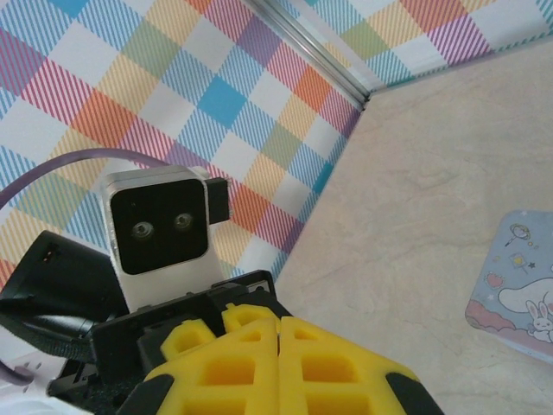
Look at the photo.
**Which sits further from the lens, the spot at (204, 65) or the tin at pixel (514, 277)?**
The spot at (204, 65).

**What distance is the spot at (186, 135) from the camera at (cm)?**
72.6 centimetres.

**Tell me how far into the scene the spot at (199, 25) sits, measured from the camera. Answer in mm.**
724 millimetres.

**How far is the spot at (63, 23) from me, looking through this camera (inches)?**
24.3 inches.

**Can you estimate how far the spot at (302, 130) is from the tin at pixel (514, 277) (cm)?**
62.0 centimetres.

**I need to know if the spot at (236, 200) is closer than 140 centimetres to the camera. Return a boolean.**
True

